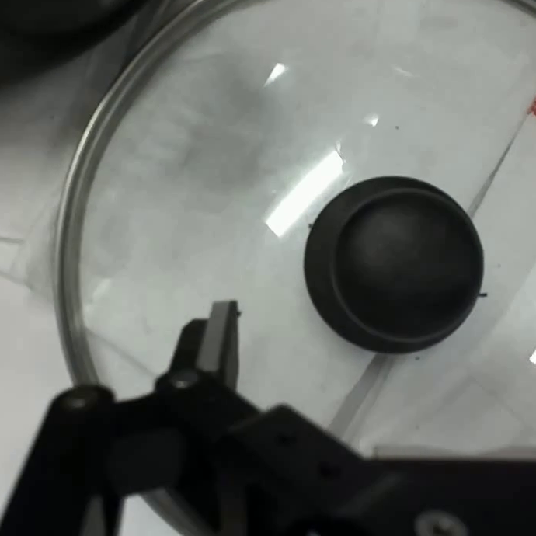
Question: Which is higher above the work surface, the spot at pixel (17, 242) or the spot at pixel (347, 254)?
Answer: the spot at pixel (347, 254)

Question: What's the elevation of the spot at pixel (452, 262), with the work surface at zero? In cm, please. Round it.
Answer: 4 centimetres

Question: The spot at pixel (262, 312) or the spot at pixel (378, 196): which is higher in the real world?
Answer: the spot at pixel (378, 196)

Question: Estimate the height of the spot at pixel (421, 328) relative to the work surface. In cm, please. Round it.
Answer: 4 centimetres

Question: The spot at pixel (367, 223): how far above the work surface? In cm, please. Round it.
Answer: 4 centimetres

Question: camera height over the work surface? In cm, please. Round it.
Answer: 23 centimetres

